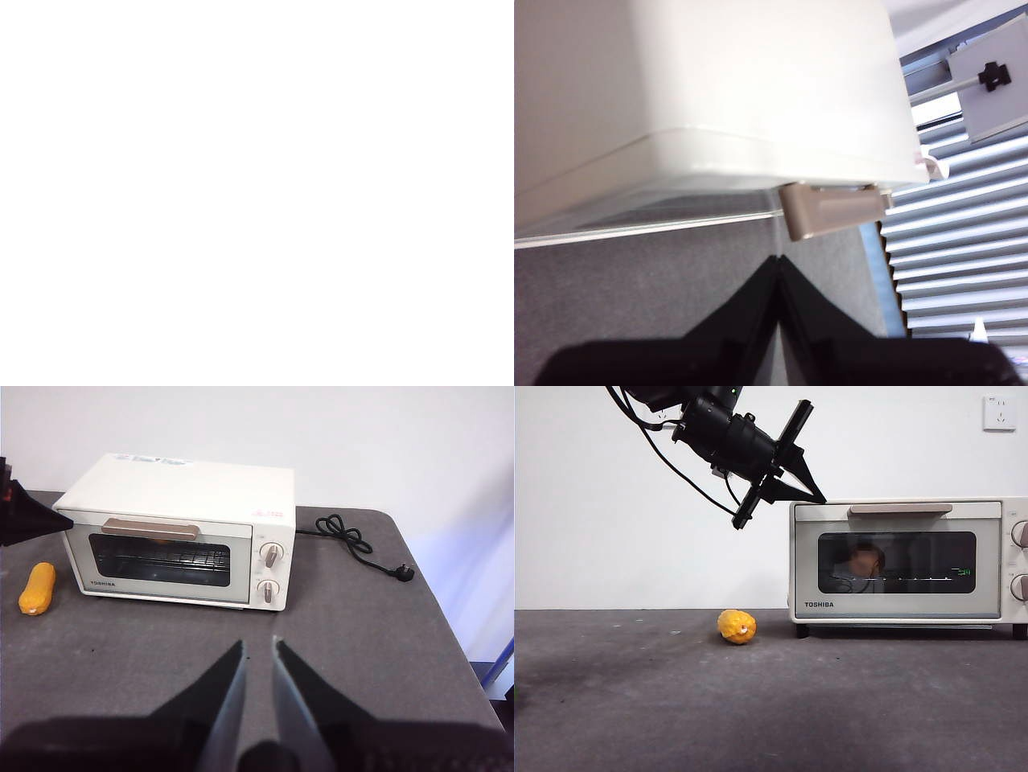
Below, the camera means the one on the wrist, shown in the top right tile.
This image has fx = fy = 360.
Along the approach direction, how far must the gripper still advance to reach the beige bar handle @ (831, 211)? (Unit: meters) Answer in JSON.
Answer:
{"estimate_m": 0.071}
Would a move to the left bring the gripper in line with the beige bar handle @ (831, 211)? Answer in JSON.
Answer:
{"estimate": false}
